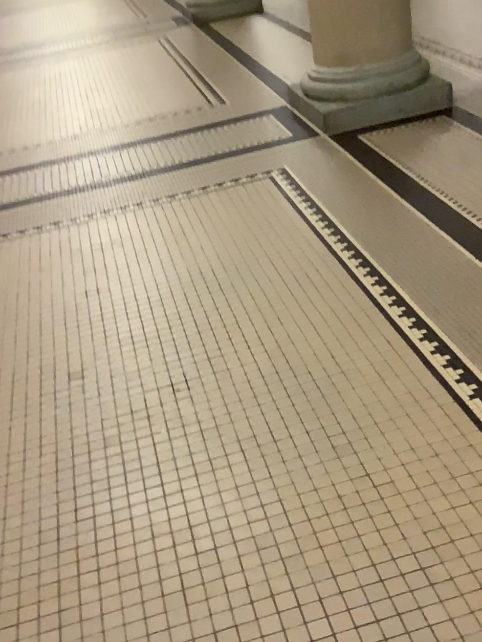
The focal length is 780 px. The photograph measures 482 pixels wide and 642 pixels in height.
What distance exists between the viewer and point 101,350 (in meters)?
2.64

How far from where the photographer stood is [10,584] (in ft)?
5.77

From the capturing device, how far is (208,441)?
2097mm

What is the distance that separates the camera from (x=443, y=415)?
2.01 m

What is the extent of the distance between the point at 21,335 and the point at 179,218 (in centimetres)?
104

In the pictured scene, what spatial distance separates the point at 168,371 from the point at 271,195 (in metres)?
1.44

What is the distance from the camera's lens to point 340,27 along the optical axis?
4.15m

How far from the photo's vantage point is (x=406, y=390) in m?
2.13

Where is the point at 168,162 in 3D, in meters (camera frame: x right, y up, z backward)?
(-0.40, 0.87, -4.32)

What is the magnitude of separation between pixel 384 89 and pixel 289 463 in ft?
9.39

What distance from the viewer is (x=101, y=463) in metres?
2.09

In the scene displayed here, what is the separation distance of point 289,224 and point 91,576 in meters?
1.91

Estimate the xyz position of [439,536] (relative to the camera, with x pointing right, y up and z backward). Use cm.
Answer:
(43, -47, -166)

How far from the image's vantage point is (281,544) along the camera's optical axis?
1.73 m

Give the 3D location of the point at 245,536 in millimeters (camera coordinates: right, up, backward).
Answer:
(10, -497, -1767)

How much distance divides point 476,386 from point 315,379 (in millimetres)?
455

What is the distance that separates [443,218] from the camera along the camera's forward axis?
3.08 meters

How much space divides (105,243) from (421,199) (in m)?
1.38
